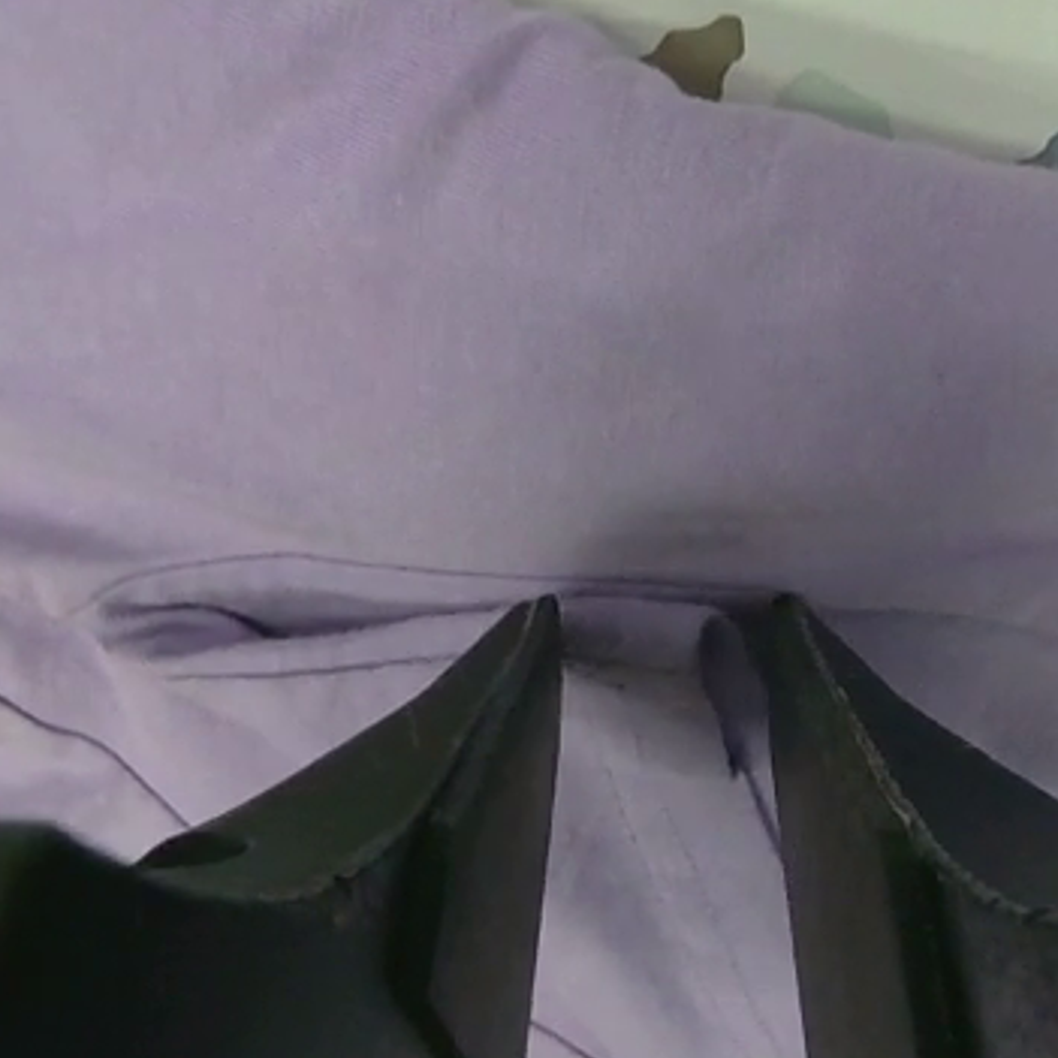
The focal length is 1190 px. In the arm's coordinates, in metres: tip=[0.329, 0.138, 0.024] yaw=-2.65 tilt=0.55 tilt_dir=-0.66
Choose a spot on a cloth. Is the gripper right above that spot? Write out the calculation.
Cloth: at (188, 321)
Spot straight below the gripper: (666, 621)
Offset right in the image ≈ -0.061 m
Offset up in the image ≈ 0.037 m
Image right, in the arm's axes = (cos(yaw), sin(yaw)) = (cos(-2.65), sin(-2.65)) = (-0.882, -0.472)
Image up, in the arm's axes = (-sin(yaw), cos(yaw)) = (0.472, -0.882)
Move = offset right · image right + offset up · image up = -0.061 · (-0.882, -0.472) + 0.037 · (0.472, -0.882) = (0.071, -0.004) m
Target = tip + move = (0.329, 0.138) + (0.071, -0.004) = (0.400, 0.134) m
Distance to move = √(0.071² + (-0.004)²) = 0.071 m
Lined up (within 0.02 m)? 0.071 ≥ 0.02, so no
